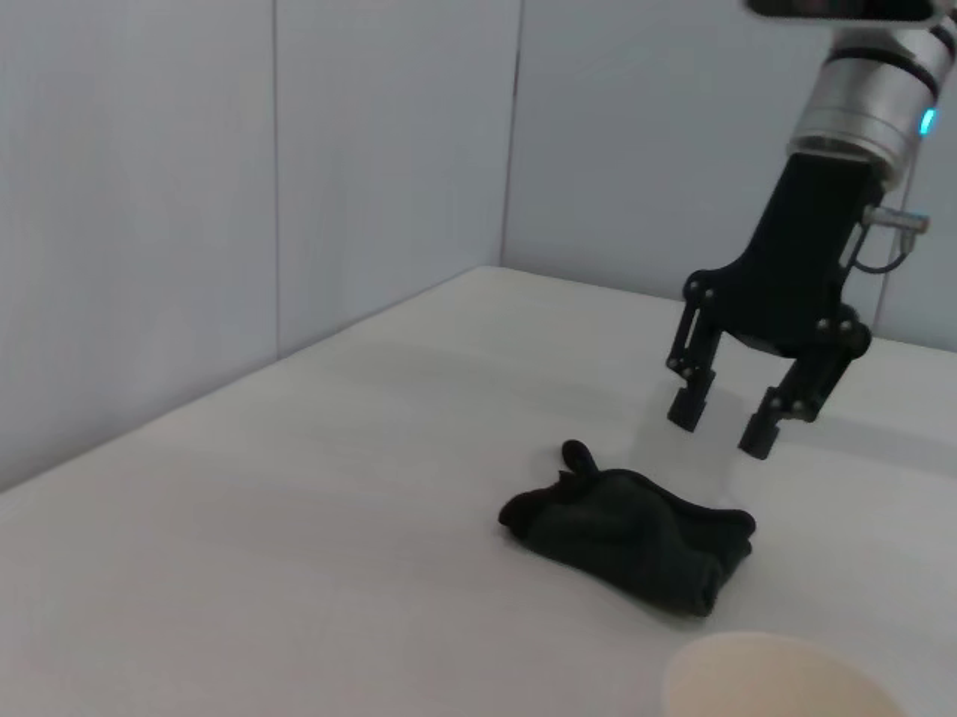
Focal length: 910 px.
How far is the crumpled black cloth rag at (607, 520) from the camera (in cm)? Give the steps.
Physical size ≈ 11.3 cm
Edge pixels: (535, 490), (734, 573)
Size in the image = √((734 - 535)² + (573 - 490)²) = 216 px
Distance = focal length × physical size / size in the image = 910 × 11.3 / 216 = 47.6 cm
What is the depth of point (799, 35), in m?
0.838
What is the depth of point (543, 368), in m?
0.730
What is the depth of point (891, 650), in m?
0.427
